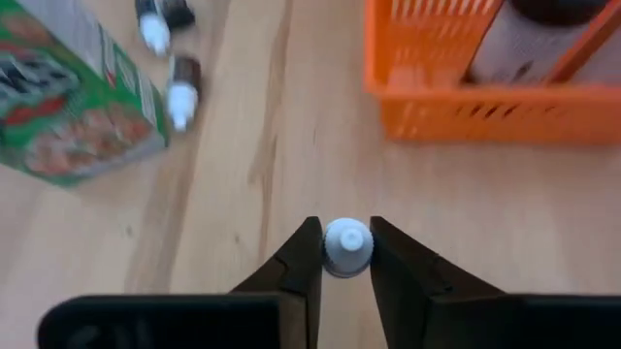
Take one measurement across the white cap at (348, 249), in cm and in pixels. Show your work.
Real size: about 1.7 cm
Endpoints: (348, 218), (348, 276)
Apparent size = 276 - 218 = 58 px
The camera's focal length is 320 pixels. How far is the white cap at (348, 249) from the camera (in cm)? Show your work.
Depth = focal length * real size / apparent size = 320 * 1.7 / 58 = 9.4 cm
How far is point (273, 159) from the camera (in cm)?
17.9
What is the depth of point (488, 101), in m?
0.118
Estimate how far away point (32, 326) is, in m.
0.158
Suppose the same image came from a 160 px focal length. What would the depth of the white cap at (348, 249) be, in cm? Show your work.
Depth = focal length * real size / apparent size = 160 * 1.7 / 58 = 4.7 cm
